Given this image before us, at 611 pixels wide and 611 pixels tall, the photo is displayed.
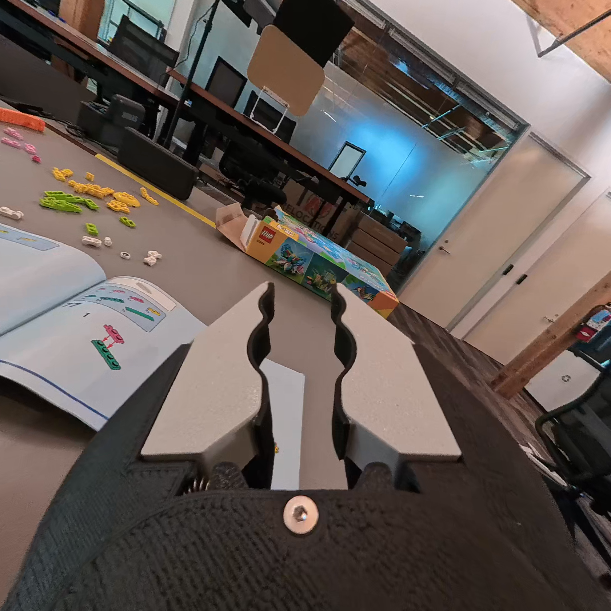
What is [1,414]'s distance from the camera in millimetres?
132

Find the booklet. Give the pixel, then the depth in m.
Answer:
(49, 321), 0.169 m

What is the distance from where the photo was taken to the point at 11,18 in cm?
146.8

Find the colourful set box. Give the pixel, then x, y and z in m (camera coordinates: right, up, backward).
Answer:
(317, 261), at (0.018, 0.070, -0.469)

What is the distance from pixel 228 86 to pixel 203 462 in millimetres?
2890

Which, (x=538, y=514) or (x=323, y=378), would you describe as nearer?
(x=538, y=514)

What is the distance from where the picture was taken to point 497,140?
344.5 cm

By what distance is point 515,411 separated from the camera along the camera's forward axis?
2.917 meters

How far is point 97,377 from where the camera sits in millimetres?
159

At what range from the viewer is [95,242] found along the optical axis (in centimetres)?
27.2

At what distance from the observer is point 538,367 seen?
2902 mm

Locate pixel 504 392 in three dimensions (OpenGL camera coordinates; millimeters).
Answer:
(2081, -919, -3061)

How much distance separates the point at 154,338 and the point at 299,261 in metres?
0.297

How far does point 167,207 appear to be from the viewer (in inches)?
17.86

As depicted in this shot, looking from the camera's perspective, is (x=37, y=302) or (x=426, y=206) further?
(x=426, y=206)

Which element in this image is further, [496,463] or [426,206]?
[426,206]

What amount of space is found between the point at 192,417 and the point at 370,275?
50.2 cm

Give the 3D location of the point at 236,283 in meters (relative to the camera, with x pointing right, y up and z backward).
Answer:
(-0.087, 0.027, -0.369)

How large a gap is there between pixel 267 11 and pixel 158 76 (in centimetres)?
121.8
